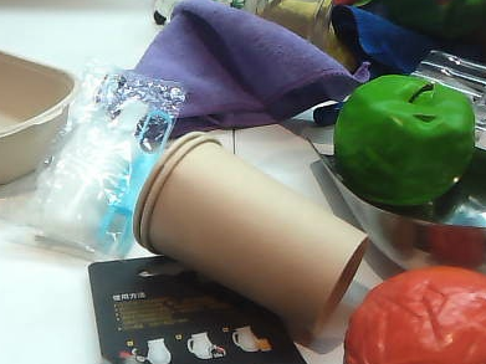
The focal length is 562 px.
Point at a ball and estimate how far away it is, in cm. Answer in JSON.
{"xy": [455, 362], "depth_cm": 18.5}
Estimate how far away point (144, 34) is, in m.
0.619
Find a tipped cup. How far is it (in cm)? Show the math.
Position in the image: (259, 231)
Edge pixels: (228, 287), (290, 189)
Size in the image = √((290 - 228)² + (287 - 189)²) = 116 px
Physical size ≈ 5.7 cm
Distance from the camera = focal length · physical size / size in the image = 562 · 5.7 / 116 = 27.6 cm
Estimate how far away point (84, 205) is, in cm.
32.0
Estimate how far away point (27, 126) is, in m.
0.353
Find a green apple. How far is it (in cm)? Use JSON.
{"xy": [401, 135], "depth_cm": 32.0}
